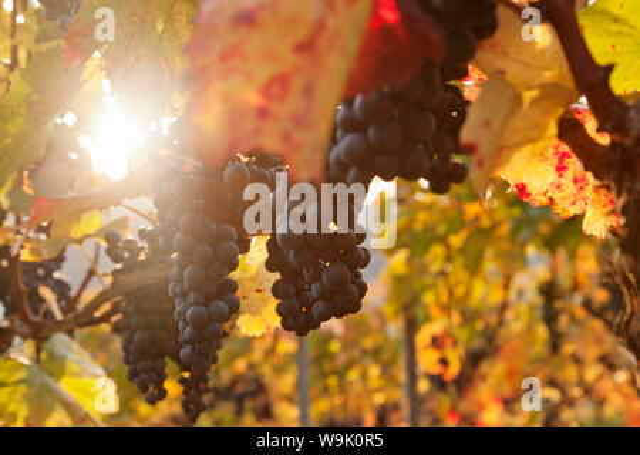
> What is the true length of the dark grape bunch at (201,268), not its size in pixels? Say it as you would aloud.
eighteen centimetres
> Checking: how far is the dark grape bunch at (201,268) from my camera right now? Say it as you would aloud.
eighty-six centimetres
